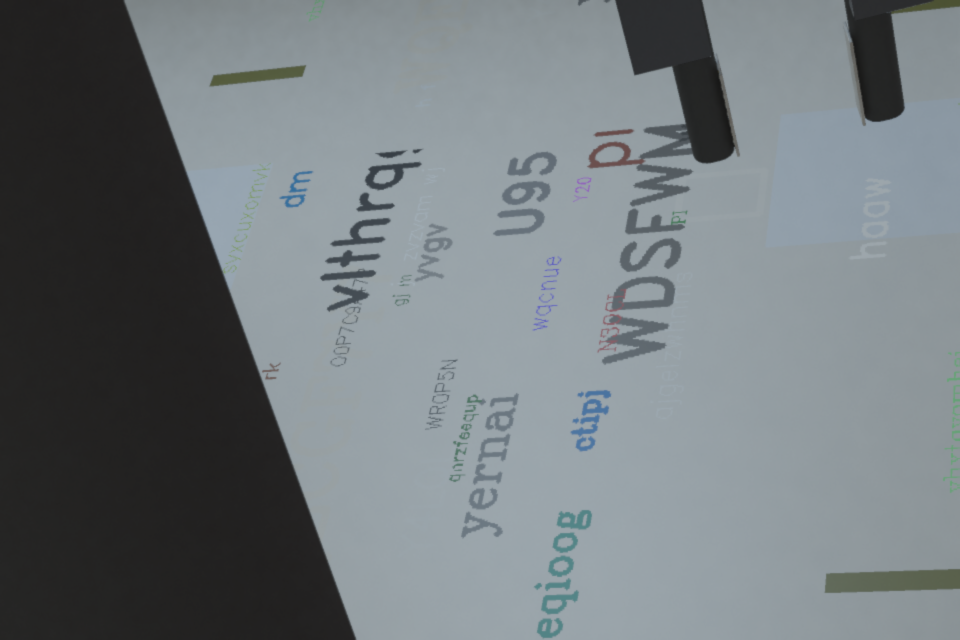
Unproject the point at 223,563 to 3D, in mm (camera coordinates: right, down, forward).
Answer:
(-26, 25, 235)

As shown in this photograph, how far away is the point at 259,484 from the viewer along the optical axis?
0.243m

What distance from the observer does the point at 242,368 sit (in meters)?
0.241

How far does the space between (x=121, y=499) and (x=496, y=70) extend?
33.33 inches

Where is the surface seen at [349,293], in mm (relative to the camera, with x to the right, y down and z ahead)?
(-55, -11, 975)

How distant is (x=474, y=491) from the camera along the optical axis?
87.5 centimetres

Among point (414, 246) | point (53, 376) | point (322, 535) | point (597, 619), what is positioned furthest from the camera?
point (414, 246)

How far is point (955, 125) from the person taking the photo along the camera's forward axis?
3.110 feet

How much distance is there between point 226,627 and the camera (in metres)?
0.238

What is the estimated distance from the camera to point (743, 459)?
0.851 metres

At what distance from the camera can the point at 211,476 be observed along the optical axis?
232 millimetres

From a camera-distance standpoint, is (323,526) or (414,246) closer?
(323,526)

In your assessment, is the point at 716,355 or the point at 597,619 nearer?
the point at 597,619

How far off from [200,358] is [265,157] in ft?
2.735

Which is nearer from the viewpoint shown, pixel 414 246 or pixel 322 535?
pixel 322 535

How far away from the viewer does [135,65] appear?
221 mm

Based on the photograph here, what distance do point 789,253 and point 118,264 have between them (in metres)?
0.723

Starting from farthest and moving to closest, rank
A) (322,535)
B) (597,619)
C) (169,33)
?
(169,33), (322,535), (597,619)

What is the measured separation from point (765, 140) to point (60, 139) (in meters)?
0.784

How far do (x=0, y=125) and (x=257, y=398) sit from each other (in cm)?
5.4

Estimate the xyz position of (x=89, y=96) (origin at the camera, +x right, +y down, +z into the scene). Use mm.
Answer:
(-36, -20, 210)

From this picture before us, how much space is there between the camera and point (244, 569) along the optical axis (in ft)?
0.782
